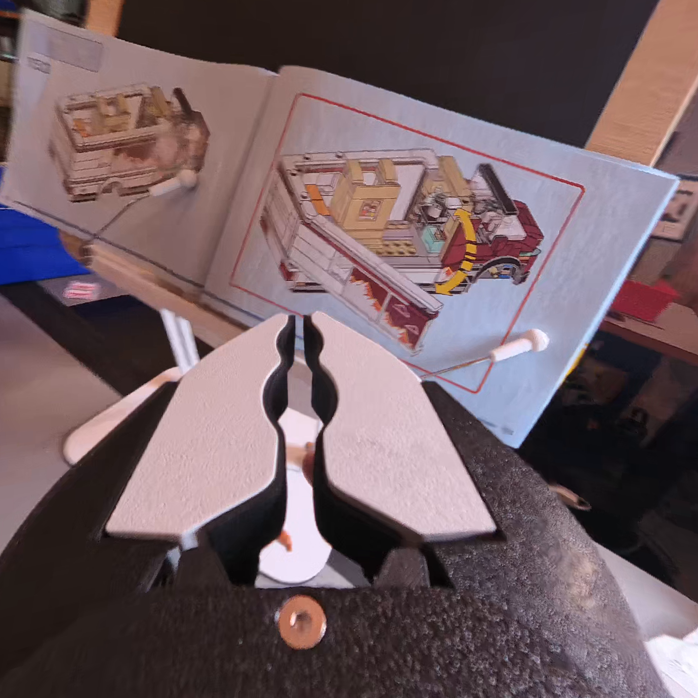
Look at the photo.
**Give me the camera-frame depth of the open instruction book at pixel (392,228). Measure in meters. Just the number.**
0.190

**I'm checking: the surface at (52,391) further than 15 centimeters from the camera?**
yes

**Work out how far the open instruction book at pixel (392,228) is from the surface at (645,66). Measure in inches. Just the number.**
4.4

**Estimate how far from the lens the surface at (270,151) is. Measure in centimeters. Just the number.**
19.6

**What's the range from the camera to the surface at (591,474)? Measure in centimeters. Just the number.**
174.0

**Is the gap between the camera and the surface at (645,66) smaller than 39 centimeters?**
yes

